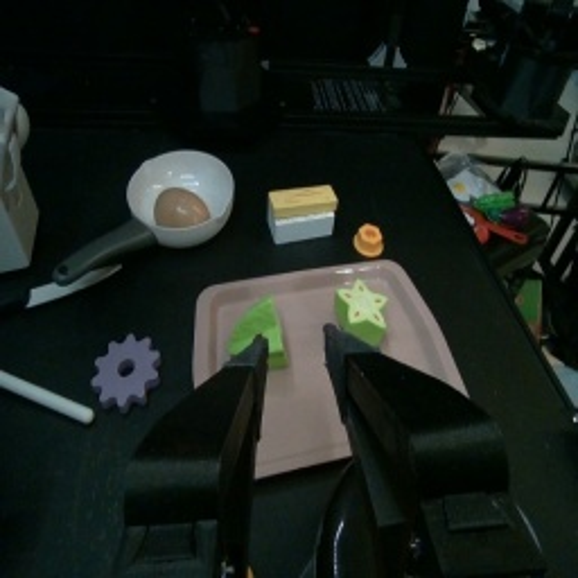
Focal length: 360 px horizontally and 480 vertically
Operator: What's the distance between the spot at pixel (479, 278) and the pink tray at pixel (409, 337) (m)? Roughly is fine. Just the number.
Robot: 0.12
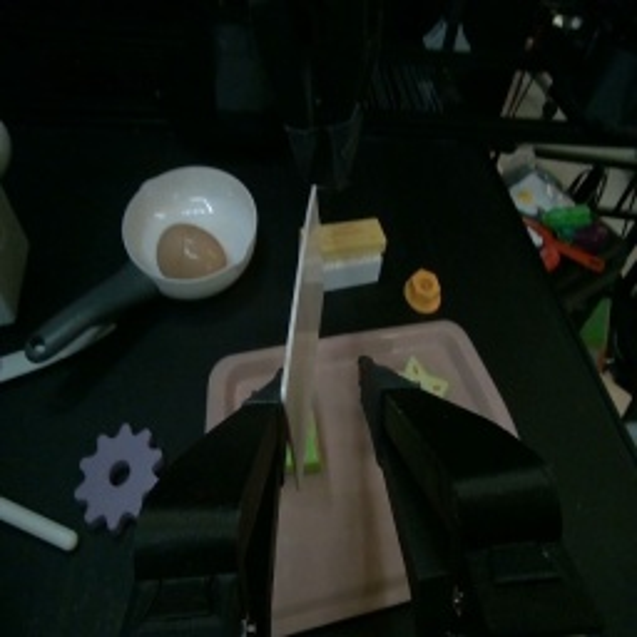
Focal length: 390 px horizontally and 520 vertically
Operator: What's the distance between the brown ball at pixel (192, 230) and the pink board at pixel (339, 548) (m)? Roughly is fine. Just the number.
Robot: 0.23
